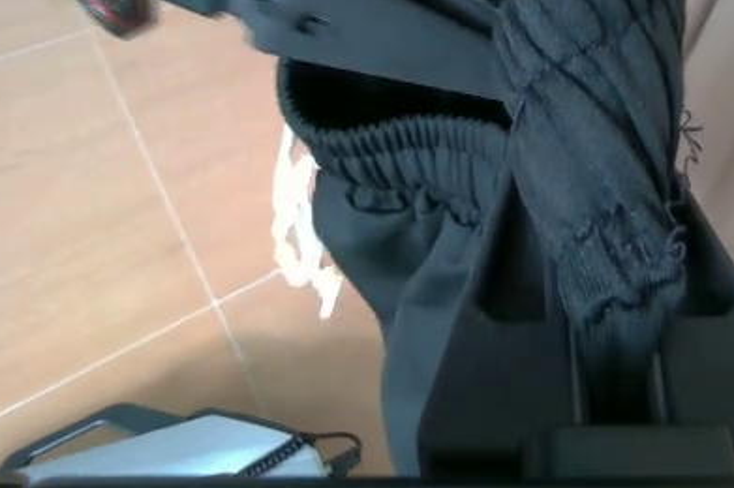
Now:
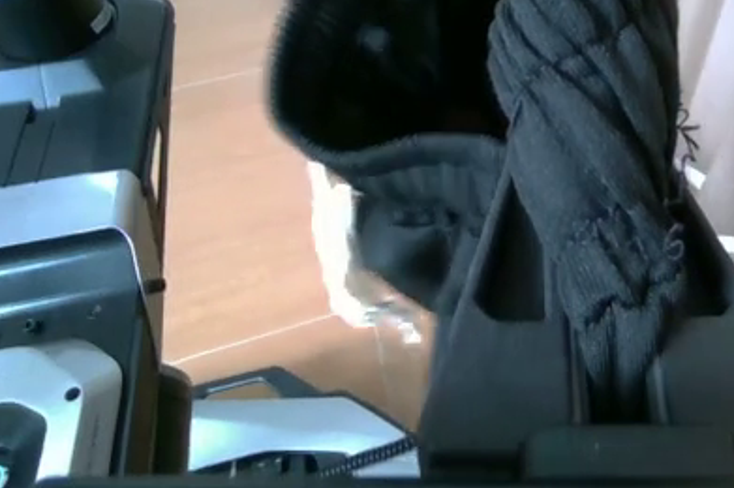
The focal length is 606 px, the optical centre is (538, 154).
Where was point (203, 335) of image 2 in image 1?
[5, 388]
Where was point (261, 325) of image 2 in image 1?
[84, 358]
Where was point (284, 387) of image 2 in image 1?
[133, 423]
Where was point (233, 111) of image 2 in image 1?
out of view
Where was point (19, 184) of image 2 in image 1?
out of view
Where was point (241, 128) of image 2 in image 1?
out of view
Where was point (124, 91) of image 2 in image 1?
out of view
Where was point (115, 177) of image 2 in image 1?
out of view
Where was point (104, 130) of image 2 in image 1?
out of view
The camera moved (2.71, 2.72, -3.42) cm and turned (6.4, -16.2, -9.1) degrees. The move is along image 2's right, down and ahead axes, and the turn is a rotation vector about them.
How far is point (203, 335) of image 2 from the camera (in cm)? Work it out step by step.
Same point in image 1: (5, 388)
Lens distortion: too large to triangulate
Depth by eye: about 122.4 cm
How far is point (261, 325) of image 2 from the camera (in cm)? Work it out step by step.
Same point in image 1: (84, 358)
Lens distortion: too large to triangulate
Depth by eye: about 123.9 cm
